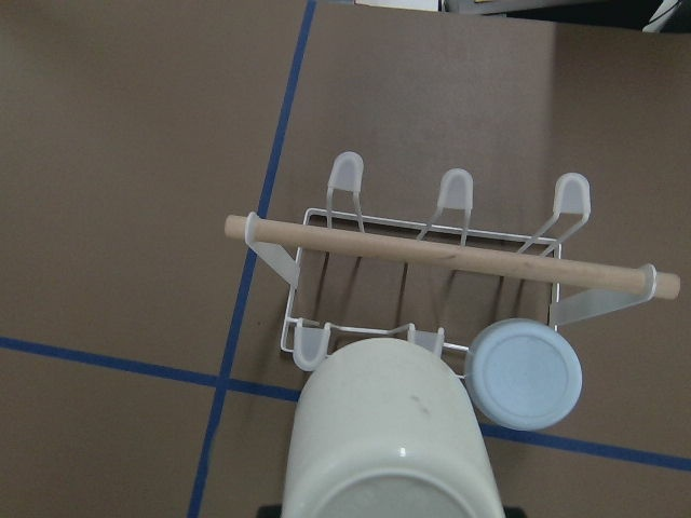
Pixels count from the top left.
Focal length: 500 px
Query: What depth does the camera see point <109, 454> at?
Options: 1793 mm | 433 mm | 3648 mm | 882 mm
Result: 433 mm
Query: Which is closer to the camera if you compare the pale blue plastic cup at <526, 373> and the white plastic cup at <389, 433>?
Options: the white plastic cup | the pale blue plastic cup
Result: the white plastic cup
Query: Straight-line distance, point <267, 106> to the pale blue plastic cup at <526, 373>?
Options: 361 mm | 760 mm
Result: 361 mm
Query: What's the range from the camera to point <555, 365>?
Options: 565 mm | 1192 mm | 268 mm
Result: 268 mm
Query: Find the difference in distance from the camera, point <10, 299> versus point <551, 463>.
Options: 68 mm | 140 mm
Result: 68 mm
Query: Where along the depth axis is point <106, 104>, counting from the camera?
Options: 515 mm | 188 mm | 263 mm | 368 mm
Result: 515 mm
